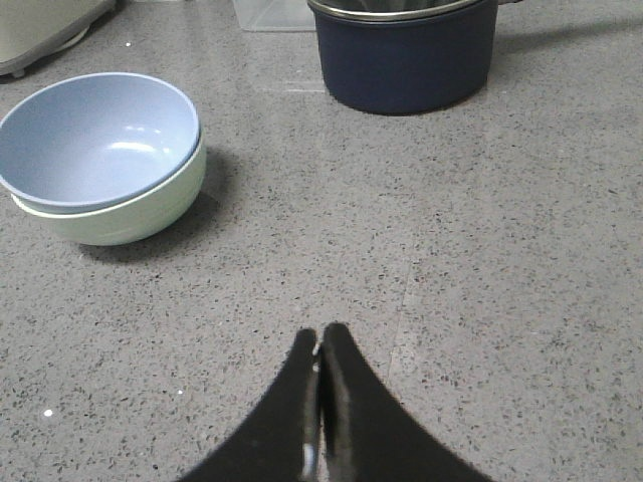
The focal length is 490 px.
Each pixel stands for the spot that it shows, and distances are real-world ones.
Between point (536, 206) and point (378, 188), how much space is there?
109 millimetres

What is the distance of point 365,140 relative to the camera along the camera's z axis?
0.418 m

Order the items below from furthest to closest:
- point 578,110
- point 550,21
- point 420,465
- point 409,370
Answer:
point 550,21 → point 578,110 → point 409,370 → point 420,465

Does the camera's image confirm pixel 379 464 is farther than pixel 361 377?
No

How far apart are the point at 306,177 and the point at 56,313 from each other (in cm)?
19.9

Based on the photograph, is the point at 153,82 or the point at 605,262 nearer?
the point at 605,262

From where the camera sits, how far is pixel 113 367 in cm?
28.8

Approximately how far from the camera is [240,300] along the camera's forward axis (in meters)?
0.311

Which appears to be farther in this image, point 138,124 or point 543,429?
point 138,124

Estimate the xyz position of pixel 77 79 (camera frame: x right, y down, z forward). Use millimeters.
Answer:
(-179, -112, 372)

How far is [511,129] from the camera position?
0.403 meters

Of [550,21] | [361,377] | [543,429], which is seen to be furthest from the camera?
[550,21]

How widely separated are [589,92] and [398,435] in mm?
442

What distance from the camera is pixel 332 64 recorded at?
44.1 cm

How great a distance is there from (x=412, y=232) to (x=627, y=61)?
11.48 inches

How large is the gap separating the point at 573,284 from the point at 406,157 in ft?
0.519

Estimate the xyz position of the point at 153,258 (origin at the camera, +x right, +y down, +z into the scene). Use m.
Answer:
(-0.116, 0.020, 0.348)

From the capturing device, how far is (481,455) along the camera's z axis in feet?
0.751

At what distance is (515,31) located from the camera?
52.2 cm

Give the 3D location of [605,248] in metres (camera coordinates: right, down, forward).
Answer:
(0.175, 0.012, 0.305)

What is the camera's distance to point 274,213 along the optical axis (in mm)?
366

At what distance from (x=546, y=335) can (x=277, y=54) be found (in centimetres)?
41.8

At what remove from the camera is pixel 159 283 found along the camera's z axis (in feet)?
1.084
